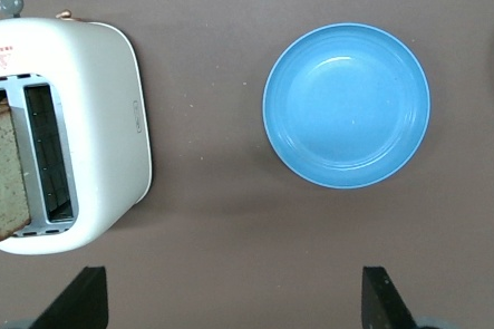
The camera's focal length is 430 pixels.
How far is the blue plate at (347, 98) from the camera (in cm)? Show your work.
Real span ≈ 19.8 cm
Opposite edges: (263, 105), (429, 105)
Span in pixels = 429 − 263 = 166 px
Distance from the camera = focal length × real span ÷ span in pixels = 430 × 19.8 ÷ 166 = 51.3 cm
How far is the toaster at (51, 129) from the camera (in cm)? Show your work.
Real span ≈ 21.5 cm
Opposite edges: (33, 18), (71, 249)
Span in pixels = √((71 − 33)² + (249 − 18)²) = 234 px
Distance from the camera = focal length × real span ÷ span in pixels = 430 × 21.5 ÷ 234 = 39.5 cm
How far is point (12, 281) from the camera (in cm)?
58.8
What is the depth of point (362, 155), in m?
0.538
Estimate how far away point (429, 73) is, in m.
0.531
